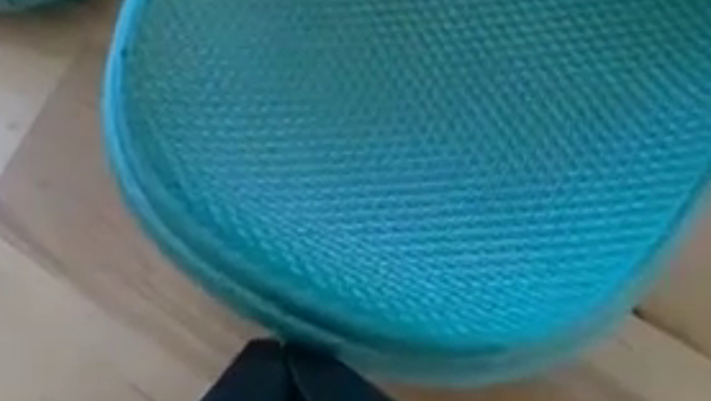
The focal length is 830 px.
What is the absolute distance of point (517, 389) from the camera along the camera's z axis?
133mm

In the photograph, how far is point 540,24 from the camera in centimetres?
11.0

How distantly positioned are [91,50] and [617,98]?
8.7 centimetres

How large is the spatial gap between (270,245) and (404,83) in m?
0.026

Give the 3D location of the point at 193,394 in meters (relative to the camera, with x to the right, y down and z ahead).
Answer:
(-0.026, 0.032, 0.132)

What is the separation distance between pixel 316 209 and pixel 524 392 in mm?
49

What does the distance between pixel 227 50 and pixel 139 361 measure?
0.182 feet

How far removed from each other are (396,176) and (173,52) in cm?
3.3

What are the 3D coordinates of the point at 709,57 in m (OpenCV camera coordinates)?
(0.042, -0.017, 0.109)

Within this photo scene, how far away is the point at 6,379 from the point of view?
133 millimetres

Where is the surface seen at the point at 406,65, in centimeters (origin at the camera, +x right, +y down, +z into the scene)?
(0.6, -1.7, 10.9)

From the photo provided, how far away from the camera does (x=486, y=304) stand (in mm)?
104

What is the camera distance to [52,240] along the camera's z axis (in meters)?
0.137

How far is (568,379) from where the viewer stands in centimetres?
13.3

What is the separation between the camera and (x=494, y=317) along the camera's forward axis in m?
0.104

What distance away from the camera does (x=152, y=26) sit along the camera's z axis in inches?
4.27

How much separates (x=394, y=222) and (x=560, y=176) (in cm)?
2.1

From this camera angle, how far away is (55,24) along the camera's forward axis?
0.144 meters
